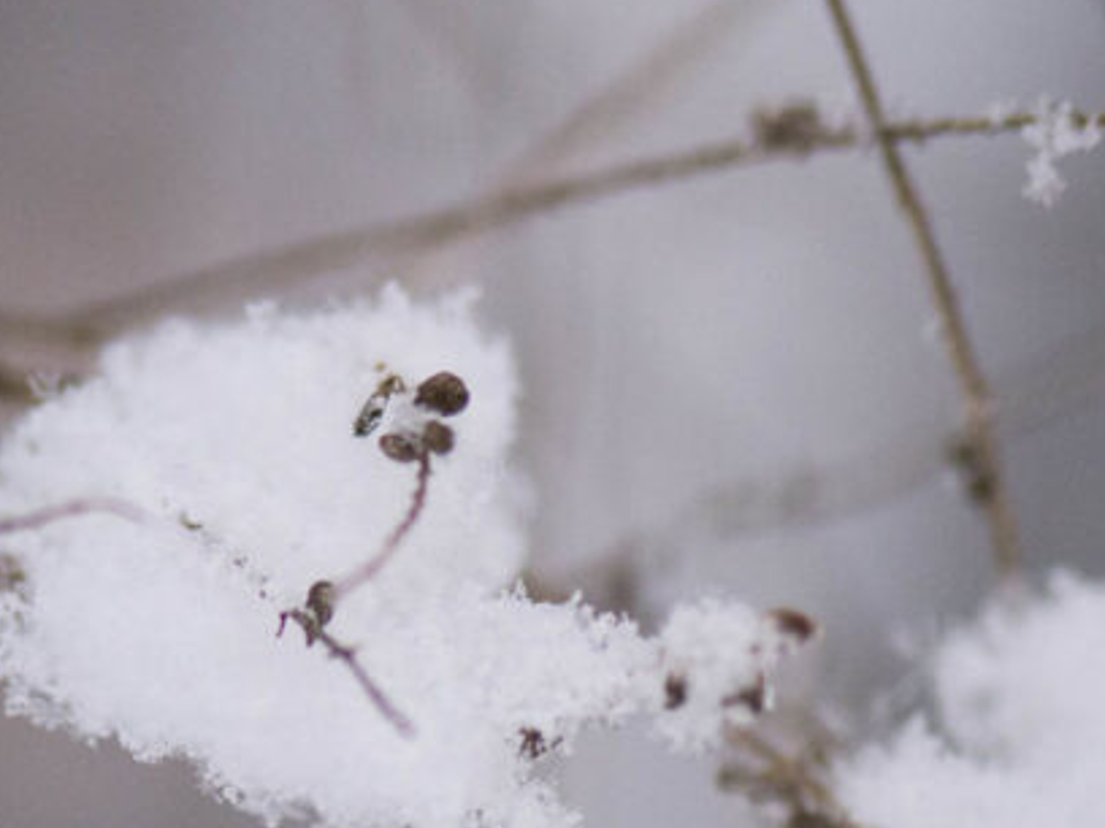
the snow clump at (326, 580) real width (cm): 2.8
